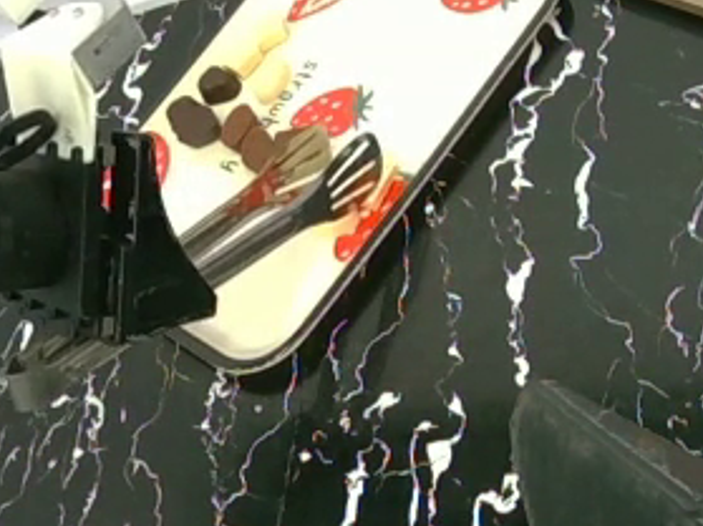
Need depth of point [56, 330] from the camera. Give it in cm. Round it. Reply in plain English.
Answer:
Roughly 47cm from the viewpoint.
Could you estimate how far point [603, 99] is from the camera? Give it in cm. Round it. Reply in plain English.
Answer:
It's about 62cm away.
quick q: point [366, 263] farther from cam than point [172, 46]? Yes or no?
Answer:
No.
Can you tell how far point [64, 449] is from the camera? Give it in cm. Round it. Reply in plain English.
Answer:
Roughly 64cm.
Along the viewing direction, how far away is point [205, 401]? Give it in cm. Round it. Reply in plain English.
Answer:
Estimated at 61cm.
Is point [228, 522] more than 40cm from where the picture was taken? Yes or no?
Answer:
Yes.
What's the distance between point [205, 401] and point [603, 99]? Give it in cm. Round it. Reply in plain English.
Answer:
Estimated: 31cm.
